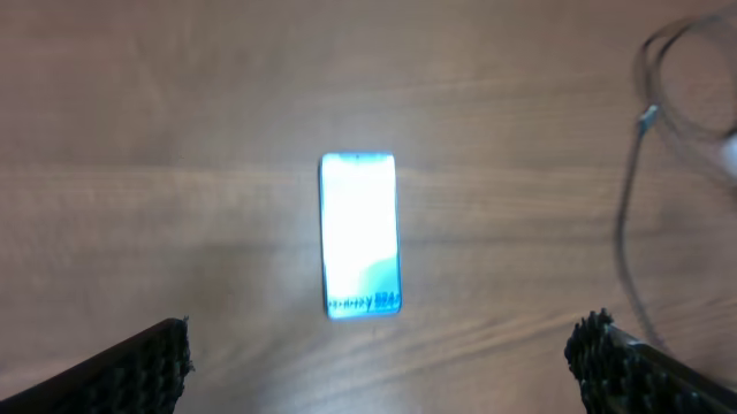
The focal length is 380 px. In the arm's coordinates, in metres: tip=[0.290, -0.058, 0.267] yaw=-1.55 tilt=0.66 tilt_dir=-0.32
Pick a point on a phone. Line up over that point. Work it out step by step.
Phone: pixel (359, 223)
Spot straight below the gripper: (296, 286)
Gap right in the image: about 0.060 m
Gap up in the image: about 0.062 m
Image right, in the arm's axes = (cos(yaw), sin(yaw)) = (cos(-1.55), sin(-1.55)) = (0.021, -1.000)
Image up, in the arm's axes = (-sin(yaw), cos(yaw)) = (1.000, 0.021)
Move = gap right * image right + gap up * image up = 0.060 * (0.021, -1.000) + 0.062 * (1.000, 0.021) = (0.063, -0.059) m
Goal = tip + move = (0.290, -0.058) + (0.063, -0.059) = (0.353, -0.117) m
Distance to move = sqrt(0.063^2 + (-0.059)^2) = 0.086 m
Lined up before the move (within 0.02 m)? 0.086 >= 0.02, so no
